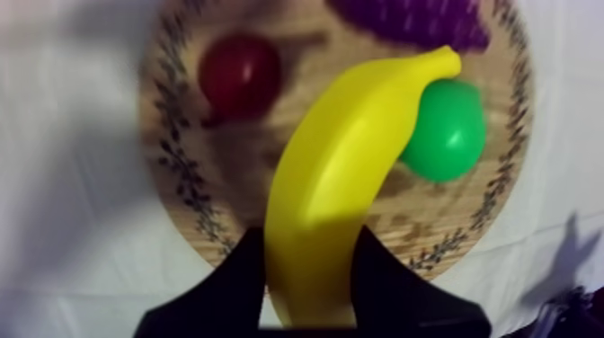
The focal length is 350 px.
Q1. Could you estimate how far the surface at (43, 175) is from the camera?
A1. 232 mm

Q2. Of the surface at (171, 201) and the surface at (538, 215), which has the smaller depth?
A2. the surface at (171, 201)

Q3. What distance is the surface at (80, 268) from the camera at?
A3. 257 mm

